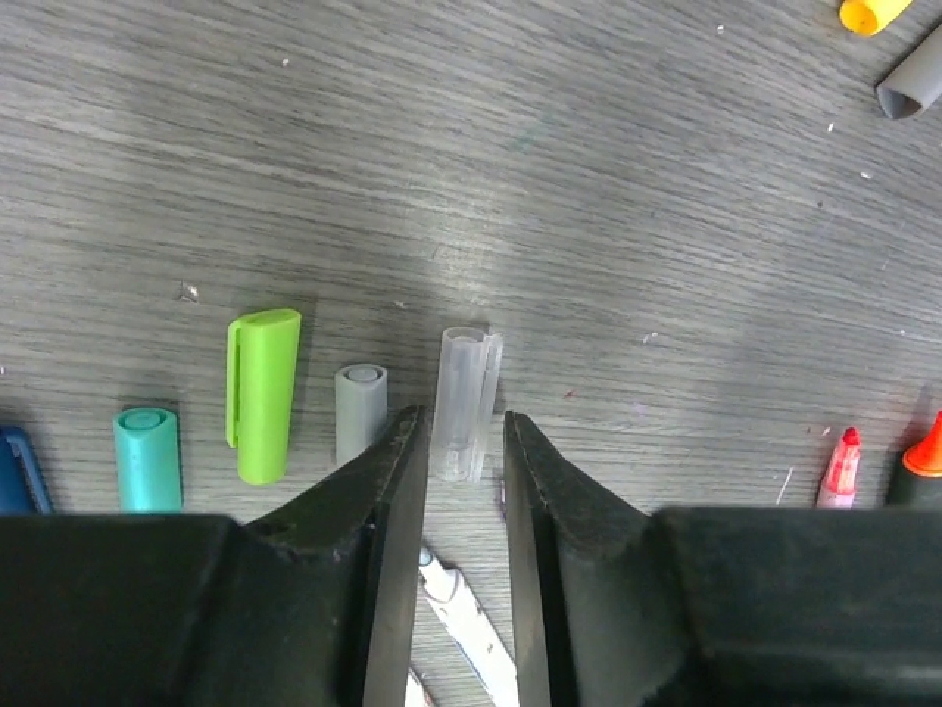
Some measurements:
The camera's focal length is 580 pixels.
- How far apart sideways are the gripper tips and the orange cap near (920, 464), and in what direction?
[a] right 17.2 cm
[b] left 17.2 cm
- a
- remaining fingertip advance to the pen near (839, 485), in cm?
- 1.4 cm.
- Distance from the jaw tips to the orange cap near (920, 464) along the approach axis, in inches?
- 0.9 in.
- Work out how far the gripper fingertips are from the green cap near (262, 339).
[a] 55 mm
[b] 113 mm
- a
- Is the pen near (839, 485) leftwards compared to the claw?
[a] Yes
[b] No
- b
